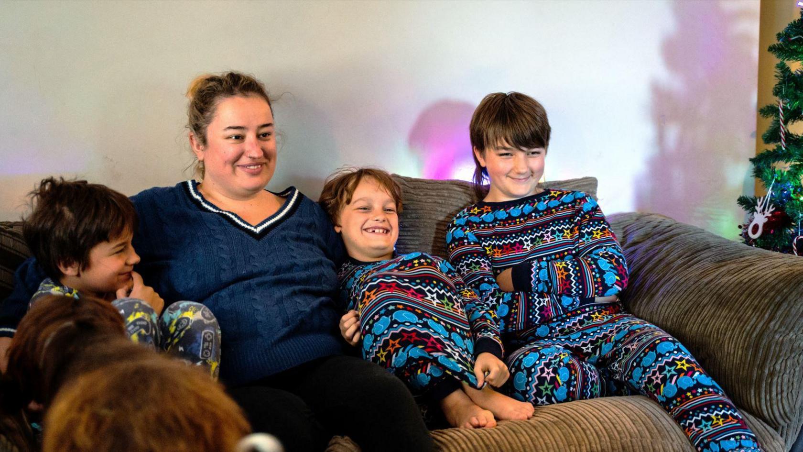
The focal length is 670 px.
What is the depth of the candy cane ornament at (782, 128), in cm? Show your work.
Opposite edges: (780, 100), (783, 149)
Real span ≈ 16.1 cm
Span in the image = √((783 − 780)² + (149 − 100)²) = 49 px
Distance from the camera = focal length × real span ÷ span in the image = 670 × 16.1 ÷ 49 = 220.1 cm
